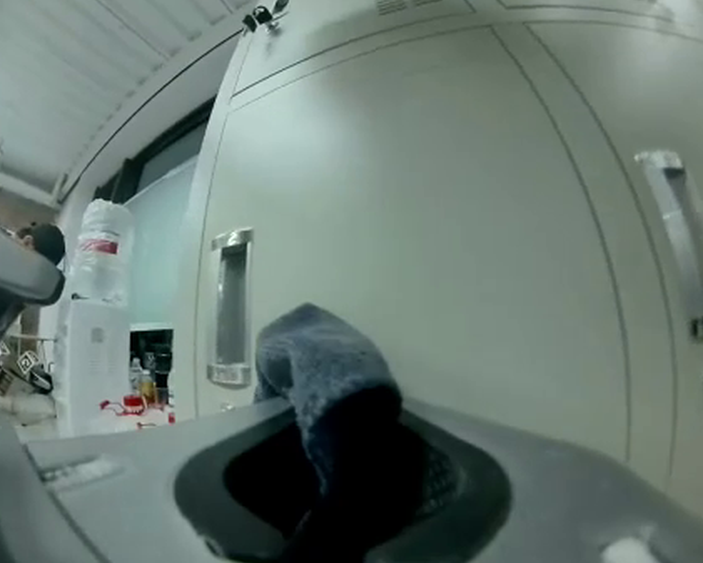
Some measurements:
From the camera, how far is pixel (541,360)? Roughly 9.7 centimetres.
depth from camera for the door near (481,207) Roughly 11.8 centimetres.
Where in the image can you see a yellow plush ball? This image doesn't seem to have a yellow plush ball in it.
What's the distance to pixel (139,365) from the camera position? Roughly 106.6 centimetres.
